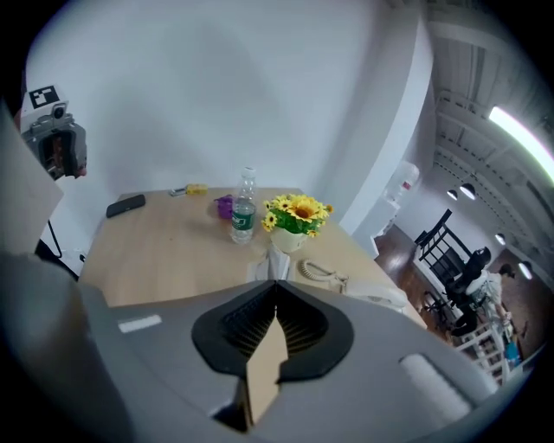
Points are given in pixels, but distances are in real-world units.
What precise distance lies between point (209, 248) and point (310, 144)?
0.746 m

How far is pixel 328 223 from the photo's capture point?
61.6 centimetres

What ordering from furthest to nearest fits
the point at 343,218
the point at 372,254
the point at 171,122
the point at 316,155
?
the point at 372,254, the point at 343,218, the point at 316,155, the point at 171,122

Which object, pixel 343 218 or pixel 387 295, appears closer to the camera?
pixel 387 295

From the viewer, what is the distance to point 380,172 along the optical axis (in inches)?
31.35

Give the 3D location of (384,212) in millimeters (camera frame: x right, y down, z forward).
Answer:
(1175, -75, 1204)

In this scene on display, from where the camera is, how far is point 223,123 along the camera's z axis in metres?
0.452

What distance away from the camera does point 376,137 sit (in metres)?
0.630

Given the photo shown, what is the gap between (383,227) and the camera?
125.6 cm

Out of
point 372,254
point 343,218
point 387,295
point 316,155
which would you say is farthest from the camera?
point 372,254

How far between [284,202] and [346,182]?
757 millimetres

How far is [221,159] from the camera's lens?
0.551 metres

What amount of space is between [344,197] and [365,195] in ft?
0.603

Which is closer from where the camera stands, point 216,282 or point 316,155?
point 216,282

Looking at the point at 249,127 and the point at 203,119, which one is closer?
the point at 203,119

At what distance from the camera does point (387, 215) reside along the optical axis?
3.905ft

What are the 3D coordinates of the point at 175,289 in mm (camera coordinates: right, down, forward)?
(-234, 160, 232)

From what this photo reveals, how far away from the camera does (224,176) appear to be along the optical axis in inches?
24.01

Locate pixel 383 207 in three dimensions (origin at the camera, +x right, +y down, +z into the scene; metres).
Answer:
(1.152, -0.132, 1.206)

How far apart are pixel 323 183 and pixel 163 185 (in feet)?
3.383

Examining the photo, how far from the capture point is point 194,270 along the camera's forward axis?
0.930 feet

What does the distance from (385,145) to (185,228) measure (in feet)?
3.675

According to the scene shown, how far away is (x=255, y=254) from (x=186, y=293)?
208mm
